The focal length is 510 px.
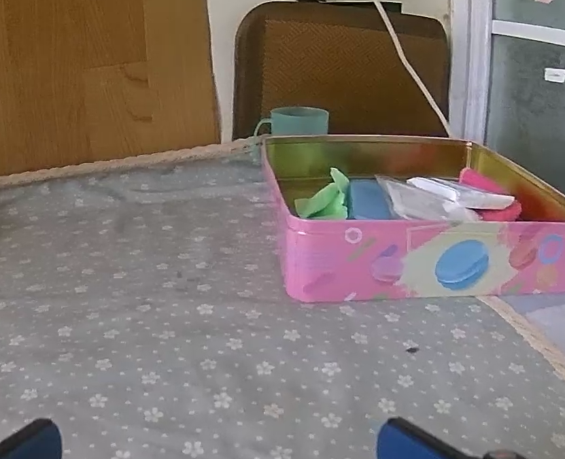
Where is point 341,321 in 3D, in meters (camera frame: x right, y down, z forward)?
(0.045, 0.069, 0.375)

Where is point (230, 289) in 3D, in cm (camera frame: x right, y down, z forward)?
(-4.4, 5.0, 42.0)

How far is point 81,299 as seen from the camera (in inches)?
15.84

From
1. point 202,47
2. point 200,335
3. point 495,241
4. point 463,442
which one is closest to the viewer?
point 463,442

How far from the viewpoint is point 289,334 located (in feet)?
1.18

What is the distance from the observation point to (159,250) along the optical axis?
0.49 meters

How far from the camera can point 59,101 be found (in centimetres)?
59.5

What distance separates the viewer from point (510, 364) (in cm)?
33.0

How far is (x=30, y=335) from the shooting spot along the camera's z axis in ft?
1.15

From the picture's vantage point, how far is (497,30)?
70.0 centimetres

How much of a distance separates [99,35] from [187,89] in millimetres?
143

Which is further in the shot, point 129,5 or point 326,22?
point 326,22

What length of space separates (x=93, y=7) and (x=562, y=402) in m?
0.64

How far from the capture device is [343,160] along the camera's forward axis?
0.67 m

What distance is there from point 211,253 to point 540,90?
1.735ft

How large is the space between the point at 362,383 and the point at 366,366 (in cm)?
1.9

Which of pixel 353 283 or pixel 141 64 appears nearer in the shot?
pixel 353 283

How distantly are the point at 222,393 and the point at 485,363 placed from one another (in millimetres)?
187

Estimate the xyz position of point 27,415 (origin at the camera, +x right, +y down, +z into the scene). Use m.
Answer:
(-0.159, 0.114, 0.270)

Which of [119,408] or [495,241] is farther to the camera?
[495,241]

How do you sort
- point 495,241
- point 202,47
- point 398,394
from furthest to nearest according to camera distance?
point 202,47
point 495,241
point 398,394

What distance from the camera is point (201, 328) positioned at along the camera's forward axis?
364 mm

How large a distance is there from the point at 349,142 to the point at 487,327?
1.168 feet
